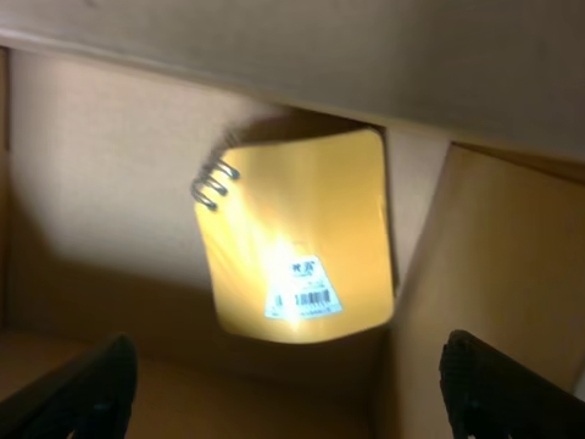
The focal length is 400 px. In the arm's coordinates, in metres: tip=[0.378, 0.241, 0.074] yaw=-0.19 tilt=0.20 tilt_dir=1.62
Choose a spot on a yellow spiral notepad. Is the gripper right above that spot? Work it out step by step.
Yellow spiral notepad: pixel (290, 195)
Spot straight below the gripper: (292, 271)
Gap right in the picture ≈ -0.002 m
Gap up in the picture ≈ 0.029 m
Picture right, in the arm's axes = (cos(yaw), sin(yaw)) = (cos(-0.19), sin(-0.19)) = (0.982, -0.189)
Picture up, in the arm's axes = (-sin(yaw), cos(yaw)) = (0.189, 0.982)
Move = gap right × picture right + gap up × picture up = -0.002 × (0.982, -0.189) + 0.029 × (0.189, 0.982) = (0.004, 0.029) m
New position = tip + move = (0.378, 0.241) + (0.004, 0.029) = (0.382, 0.270) m
Length of the move = √(0.004² + 0.029²) = 0.029 m
Lined up (within 0.02 m)? 0.029 ≥ 0.02, so no
